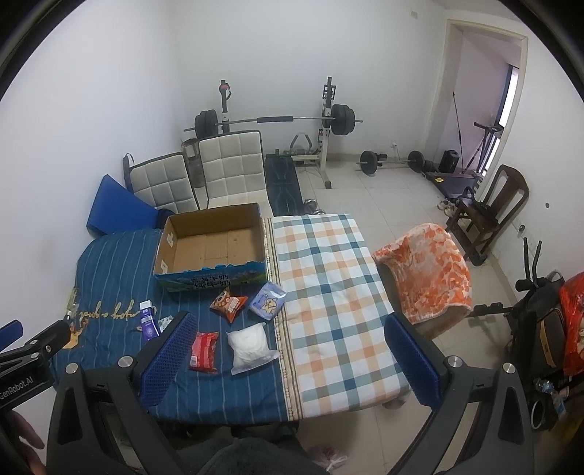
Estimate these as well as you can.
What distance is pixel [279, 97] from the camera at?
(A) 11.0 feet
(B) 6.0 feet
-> (B)
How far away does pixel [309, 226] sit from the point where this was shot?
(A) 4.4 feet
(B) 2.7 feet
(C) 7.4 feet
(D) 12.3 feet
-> (B)
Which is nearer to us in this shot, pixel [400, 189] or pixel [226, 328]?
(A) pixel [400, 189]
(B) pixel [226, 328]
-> (B)
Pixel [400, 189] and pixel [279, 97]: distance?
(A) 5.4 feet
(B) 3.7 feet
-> (A)
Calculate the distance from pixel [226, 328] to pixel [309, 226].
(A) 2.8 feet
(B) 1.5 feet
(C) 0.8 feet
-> (B)
